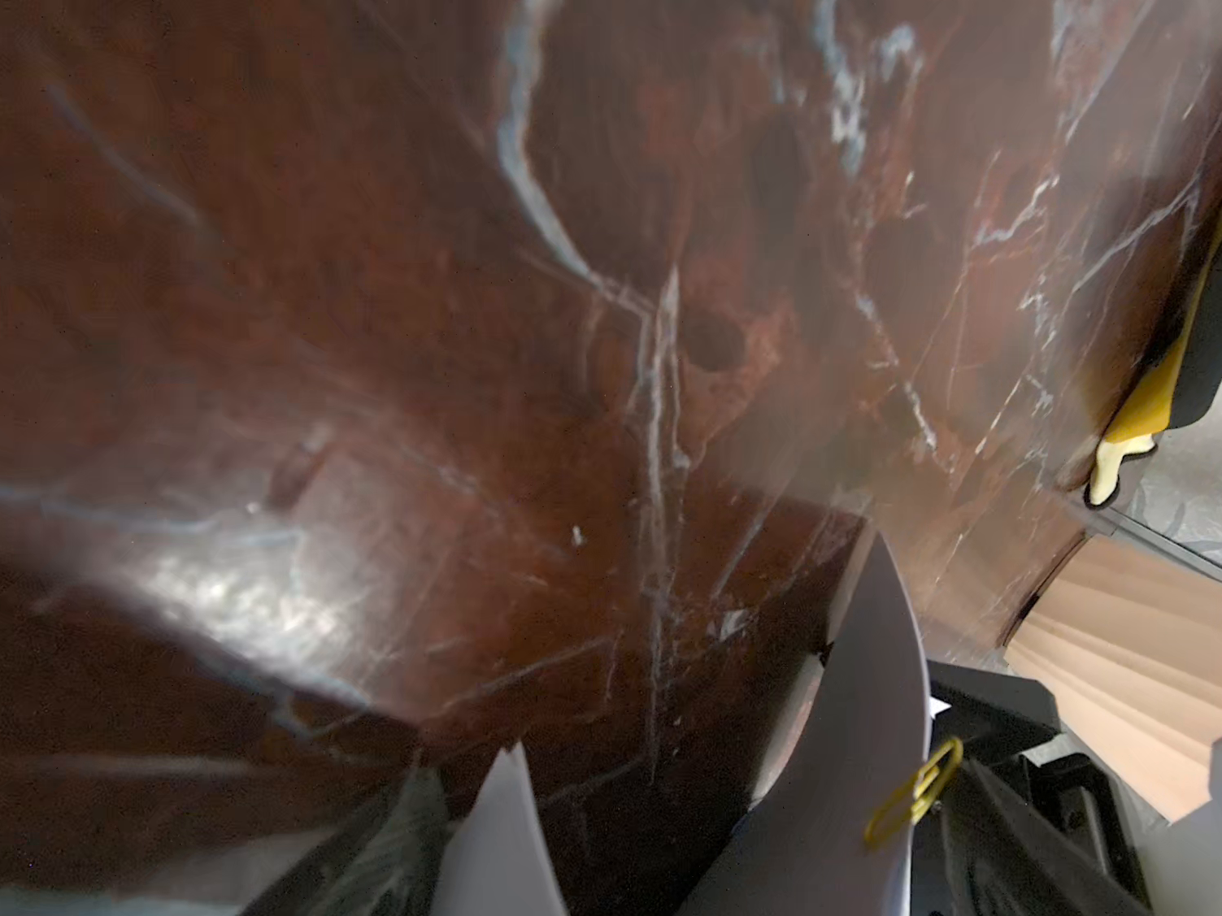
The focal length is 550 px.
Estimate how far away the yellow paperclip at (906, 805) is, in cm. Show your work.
True size ≈ 2.6 cm
Endpoints: (867, 845), (962, 750)
Size in pixels = √((962 - 867)² + (845 - 750)²) = 134 px
Distance = focal length × true size / size in pixels = 550 × 2.6 / 134 = 10.7 cm
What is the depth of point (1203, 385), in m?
0.271
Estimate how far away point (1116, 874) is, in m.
0.170
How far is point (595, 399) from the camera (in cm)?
8.0
